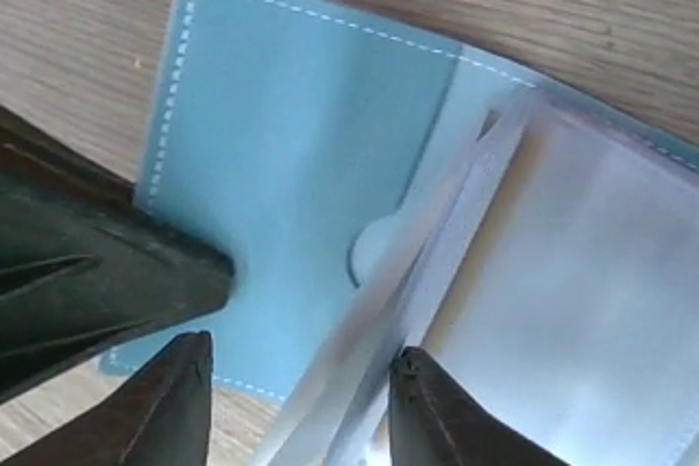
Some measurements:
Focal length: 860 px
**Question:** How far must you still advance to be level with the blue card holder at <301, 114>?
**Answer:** 0.060 metres

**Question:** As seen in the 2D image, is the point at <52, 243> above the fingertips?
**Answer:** yes

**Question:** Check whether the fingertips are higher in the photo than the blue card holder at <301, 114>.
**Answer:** no

